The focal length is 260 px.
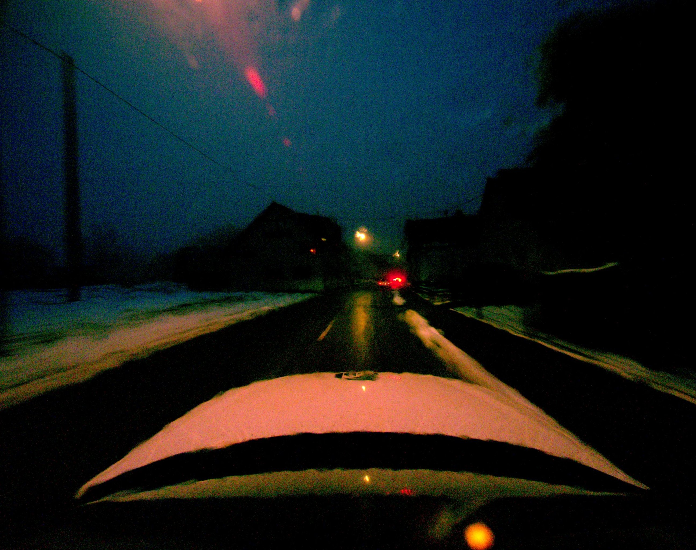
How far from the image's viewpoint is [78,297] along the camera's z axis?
39.6ft

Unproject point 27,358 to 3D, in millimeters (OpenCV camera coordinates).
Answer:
(-5311, 1375, 4247)

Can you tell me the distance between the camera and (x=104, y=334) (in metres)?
5.74

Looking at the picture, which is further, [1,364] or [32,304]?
[32,304]

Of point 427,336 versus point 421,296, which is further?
point 421,296

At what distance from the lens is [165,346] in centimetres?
564

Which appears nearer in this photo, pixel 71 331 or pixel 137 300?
pixel 71 331

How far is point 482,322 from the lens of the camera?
746 centimetres

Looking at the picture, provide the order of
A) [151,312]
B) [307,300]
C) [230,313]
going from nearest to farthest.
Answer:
[151,312]
[230,313]
[307,300]

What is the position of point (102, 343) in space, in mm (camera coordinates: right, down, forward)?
(-5082, 1400, 5280)

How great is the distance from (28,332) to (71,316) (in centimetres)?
191

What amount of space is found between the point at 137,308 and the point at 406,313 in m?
8.87

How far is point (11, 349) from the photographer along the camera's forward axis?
4.57 meters

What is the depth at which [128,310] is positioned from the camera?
7875 millimetres

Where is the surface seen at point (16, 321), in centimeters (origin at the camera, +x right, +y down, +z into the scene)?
(-837, 118, 648)

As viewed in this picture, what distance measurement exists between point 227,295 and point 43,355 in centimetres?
1042

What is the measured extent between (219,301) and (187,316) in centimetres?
320

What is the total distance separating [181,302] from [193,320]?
2.36 m

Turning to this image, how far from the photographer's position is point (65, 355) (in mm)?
4492

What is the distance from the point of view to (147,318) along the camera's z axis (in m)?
7.40

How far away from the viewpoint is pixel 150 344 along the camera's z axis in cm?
551

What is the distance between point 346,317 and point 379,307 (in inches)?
154

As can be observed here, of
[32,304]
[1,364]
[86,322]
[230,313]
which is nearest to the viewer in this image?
[1,364]
